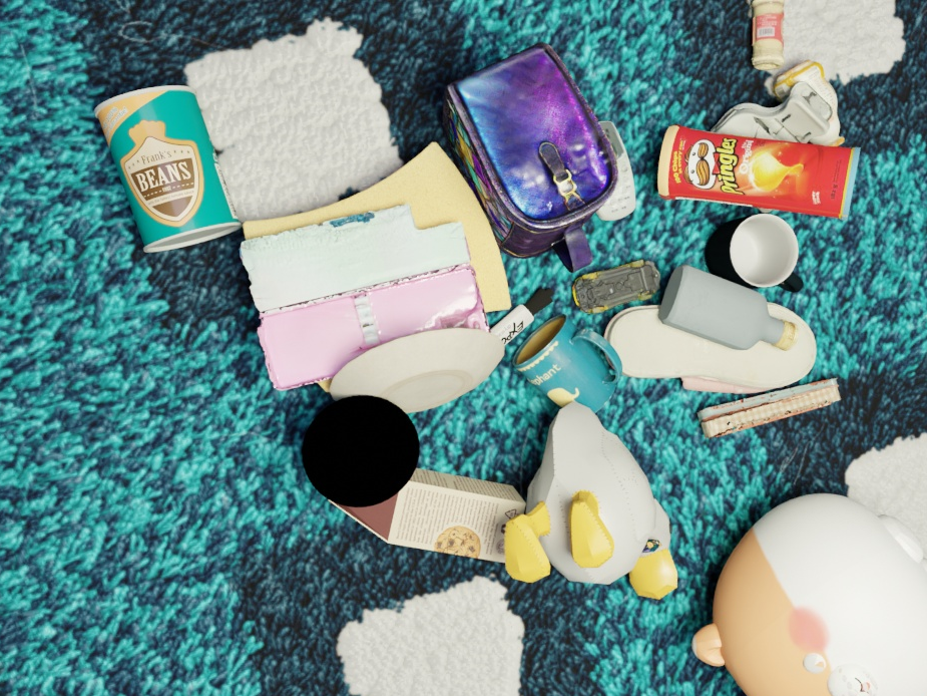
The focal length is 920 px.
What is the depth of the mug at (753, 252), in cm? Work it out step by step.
Edge pixels: (704, 252), (798, 252)
Actual size ≈ 11.3 cm
Size in the image = 798 - 704 = 94 px
Distance = focal length · actual size / size in the image = 920 · 11.3 / 94 = 110.6 cm
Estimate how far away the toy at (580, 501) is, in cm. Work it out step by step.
Edge pixels: (585, 406), (585, 583)
Actual size ≈ 19.5 cm
Size in the image = 583 - 406 = 177 px
Distance = focal length · actual size / size in the image = 920 · 19.5 / 177 = 101.4 cm
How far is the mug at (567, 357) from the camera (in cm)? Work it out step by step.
Edge pixels: (532, 333), (612, 395)
Actual size ≈ 11.6 cm
Size in the image = √((612 - 532)² + (395 - 333)²) = 101 px
Distance = focal length · actual size / size in the image = 920 · 11.6 / 101 = 105.7 cm
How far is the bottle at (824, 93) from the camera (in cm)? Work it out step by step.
Edge pixels: (796, 65), (837, 145)
Actual size ≈ 11.0 cm
Size in the image = √((837 - 796)² + (145 - 65)²) = 90 px
Distance = focal length · actual size / size in the image = 920 · 11.0 / 90 = 112.4 cm
